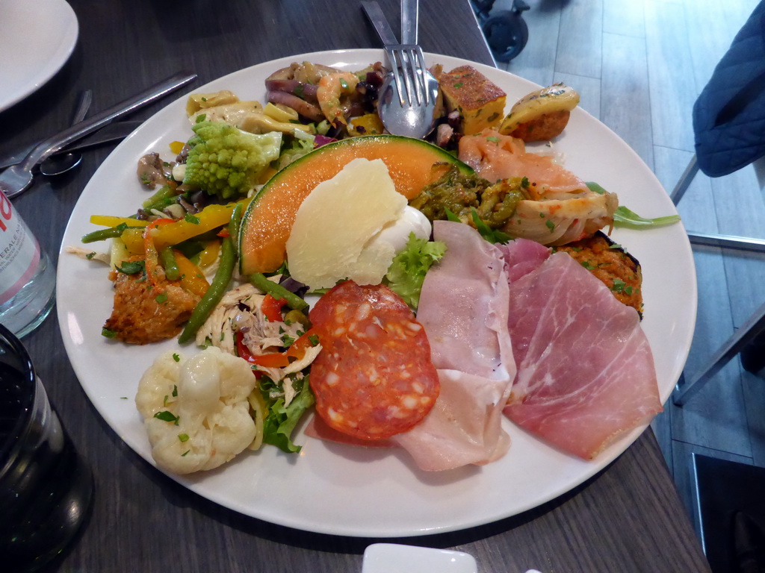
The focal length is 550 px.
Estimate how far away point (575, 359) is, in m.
0.292
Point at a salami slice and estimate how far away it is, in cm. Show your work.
Position in the image: (371, 362)
Edges: (350, 280), (389, 436)
Size in the image = √((389 − 350)² + (436 − 280)²) = 161 px
Physical size ≈ 8.2 cm
Depth = focal length × physical size / size in the image = 550 × 8.2 / 161 = 28.0 cm
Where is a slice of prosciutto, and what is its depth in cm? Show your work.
Position in the image: (464, 354)
Edges: (459, 466), (471, 227)
Size in the image = √((471 − 459)² + (466 − 227)²) = 239 px
Physical size ≈ 12.6 cm
Depth = focal length × physical size / size in the image = 550 × 12.6 / 239 = 29.0 cm
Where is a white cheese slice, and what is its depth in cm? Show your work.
Position in the image: (345, 227)
Edges: (308, 285), (385, 164)
Size in the image = √((385 − 308)² + (285 − 164)²) = 143 px
Physical size ≈ 8.1 cm
Depth = focal length × physical size / size in the image = 550 × 8.1 / 143 = 31.2 cm
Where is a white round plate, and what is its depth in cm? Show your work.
Position in the image: (342, 467)
Edges: (71, 357), (686, 343)
Size in the image = √((686 − 71)² + (357 − 343)²) = 615 px
Physical size ≈ 30.2 cm
Depth = focal length × physical size / size in the image = 550 × 30.2 / 615 = 27.0 cm
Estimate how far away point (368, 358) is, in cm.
28.0
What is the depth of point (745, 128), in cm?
42.5
